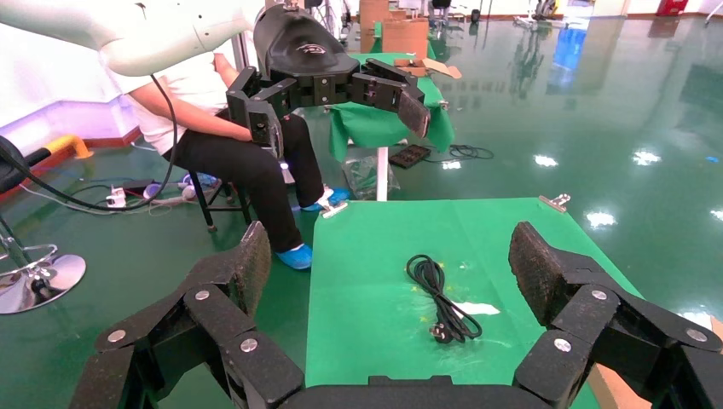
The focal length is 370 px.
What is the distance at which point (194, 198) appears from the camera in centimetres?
212.6

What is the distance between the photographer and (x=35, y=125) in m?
2.335

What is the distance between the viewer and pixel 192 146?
1145 mm

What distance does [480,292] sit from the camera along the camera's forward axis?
2.106 ft

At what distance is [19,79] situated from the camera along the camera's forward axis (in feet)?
7.185

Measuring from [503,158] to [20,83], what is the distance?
2956 millimetres

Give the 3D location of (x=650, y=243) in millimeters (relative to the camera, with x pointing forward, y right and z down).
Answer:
(1644, 1278, 155)

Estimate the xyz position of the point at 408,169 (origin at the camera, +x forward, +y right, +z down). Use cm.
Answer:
(223.8, 26.9, -23.3)

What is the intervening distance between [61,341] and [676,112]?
4048 mm

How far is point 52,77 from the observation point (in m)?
2.371

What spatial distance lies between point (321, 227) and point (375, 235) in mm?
121

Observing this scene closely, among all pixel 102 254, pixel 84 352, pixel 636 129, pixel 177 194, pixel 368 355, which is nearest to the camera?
pixel 368 355

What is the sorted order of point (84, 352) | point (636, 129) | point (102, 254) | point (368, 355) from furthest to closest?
point (636, 129) > point (102, 254) > point (84, 352) > point (368, 355)

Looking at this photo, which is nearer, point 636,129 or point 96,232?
point 96,232

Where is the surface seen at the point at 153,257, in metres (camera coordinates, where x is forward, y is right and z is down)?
(1.713, -0.974, 0.228)

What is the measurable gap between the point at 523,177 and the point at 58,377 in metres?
2.266

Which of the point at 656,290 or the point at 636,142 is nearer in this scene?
the point at 656,290

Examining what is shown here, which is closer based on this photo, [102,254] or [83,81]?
[102,254]

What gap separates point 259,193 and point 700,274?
5.712 ft

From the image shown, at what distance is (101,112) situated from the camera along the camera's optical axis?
2.525 m

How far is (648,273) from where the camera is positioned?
1.498 meters

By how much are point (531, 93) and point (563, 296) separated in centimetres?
361.4

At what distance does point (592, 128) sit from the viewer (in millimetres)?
2644
